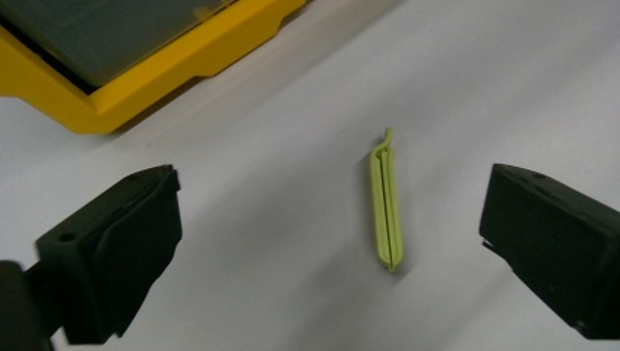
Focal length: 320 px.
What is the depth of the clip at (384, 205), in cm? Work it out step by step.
Actual span ≈ 6.0 cm
Endpoints: (379, 144), (391, 271)
Apparent span = √((391 − 379)² + (271 − 144)²) = 128 px
Depth = focal length × actual span ÷ apparent span = 320 × 6.0 ÷ 128 = 15.0 cm
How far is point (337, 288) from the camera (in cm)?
14.1
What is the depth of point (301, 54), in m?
0.195
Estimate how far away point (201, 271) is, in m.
0.150
